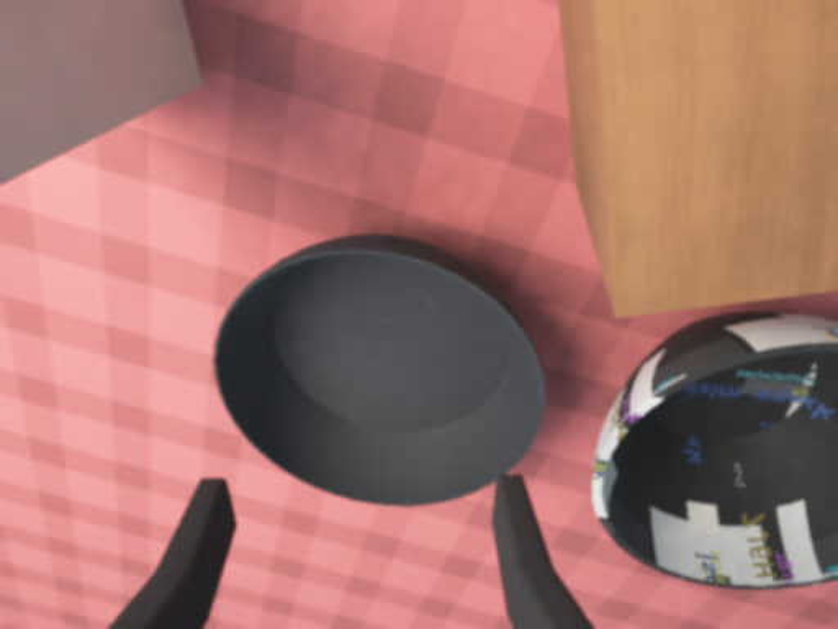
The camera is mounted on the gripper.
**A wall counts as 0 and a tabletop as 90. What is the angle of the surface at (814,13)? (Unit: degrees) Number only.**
90

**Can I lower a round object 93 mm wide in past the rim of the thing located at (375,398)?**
yep

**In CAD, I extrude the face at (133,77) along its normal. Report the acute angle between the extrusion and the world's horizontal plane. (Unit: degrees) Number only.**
0

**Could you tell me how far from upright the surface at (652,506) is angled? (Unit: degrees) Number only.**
24

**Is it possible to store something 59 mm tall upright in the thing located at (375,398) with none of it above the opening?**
nope

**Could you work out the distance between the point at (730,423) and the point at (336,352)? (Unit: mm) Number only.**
185

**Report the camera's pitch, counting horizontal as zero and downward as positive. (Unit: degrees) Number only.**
56

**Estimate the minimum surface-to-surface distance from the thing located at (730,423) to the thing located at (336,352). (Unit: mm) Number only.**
22

